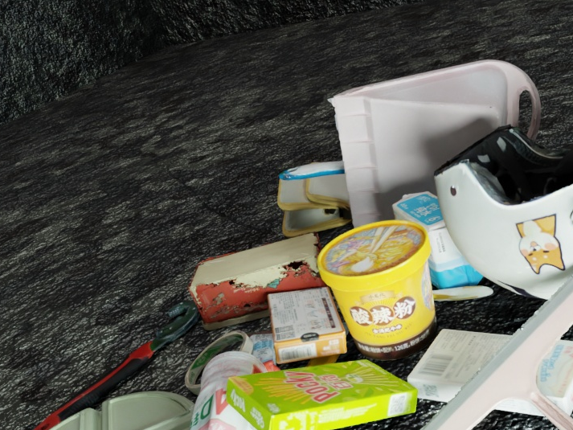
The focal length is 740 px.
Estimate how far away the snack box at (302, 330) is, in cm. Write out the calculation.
Edges: (273, 339), (345, 330)
Real size: about 8.2 cm
Size in pixels = sqrt((345 - 273)^2 + (339 - 330)^2) = 73 px
Distance = focal length * real size / size in pixels = 740 * 8.2 / 73 = 83.1 cm
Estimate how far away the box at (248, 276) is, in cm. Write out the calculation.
Edges: (192, 299), (317, 267)
Real size: about 16.4 cm
Size in pixels = sqrt((317 - 192)^2 + (299 - 267)^2) = 129 px
Distance = focal length * real size / size in pixels = 740 * 16.4 / 129 = 94.1 cm
